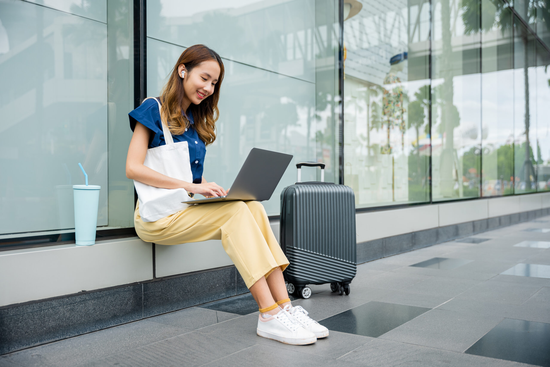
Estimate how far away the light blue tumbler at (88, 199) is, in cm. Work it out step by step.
Opposite edges: (83, 168), (75, 243)
Real span ≈ 28.5 cm
Span in pixels = √((83 − 75)² + (243 − 168)²) = 75 px
Focal length ≈ 550 px
Depth = focal length × real span / span in pixels = 550 × 28.5 / 75 = 209.0 cm
